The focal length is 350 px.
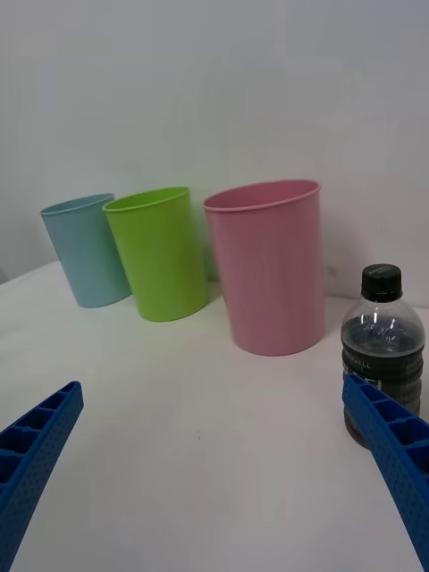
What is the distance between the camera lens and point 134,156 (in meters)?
0.750

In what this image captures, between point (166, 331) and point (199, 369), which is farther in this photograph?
point (166, 331)

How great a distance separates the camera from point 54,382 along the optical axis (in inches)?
21.34

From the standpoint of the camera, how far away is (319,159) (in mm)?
541

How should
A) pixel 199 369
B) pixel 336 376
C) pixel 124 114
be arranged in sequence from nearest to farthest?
pixel 336 376
pixel 199 369
pixel 124 114

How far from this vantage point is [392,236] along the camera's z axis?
1.731 ft

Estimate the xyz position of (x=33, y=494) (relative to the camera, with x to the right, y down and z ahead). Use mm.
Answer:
(-50, 58, 97)

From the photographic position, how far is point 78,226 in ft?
2.288

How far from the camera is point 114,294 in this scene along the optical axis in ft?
2.531

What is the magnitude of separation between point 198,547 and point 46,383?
0.360m

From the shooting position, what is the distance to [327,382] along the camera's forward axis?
1.438 ft

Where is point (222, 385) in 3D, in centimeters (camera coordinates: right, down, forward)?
(1.5, 12.9, 46.8)

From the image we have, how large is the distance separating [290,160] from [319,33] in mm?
170

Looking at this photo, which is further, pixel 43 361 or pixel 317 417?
pixel 43 361

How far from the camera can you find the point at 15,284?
3.340 feet

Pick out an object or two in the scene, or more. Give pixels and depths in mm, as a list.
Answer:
- pink bin [267,269]: 446 mm
- bottle [382,343]: 290 mm

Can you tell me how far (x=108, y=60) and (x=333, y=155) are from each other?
481mm

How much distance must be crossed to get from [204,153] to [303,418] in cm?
48.9
